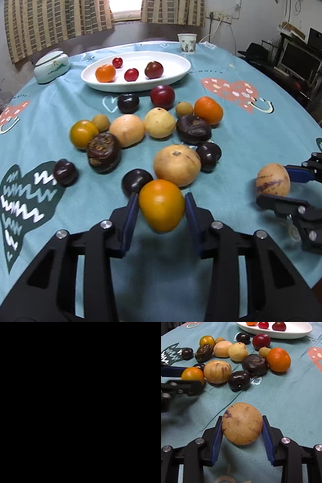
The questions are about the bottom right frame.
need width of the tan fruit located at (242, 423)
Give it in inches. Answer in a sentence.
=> For the tan fruit located at (242, 423), the width is 1.5 in.
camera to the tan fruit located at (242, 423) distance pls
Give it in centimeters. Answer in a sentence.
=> From where the picture was taken, the tan fruit located at (242, 423) is about 9.8 cm away.
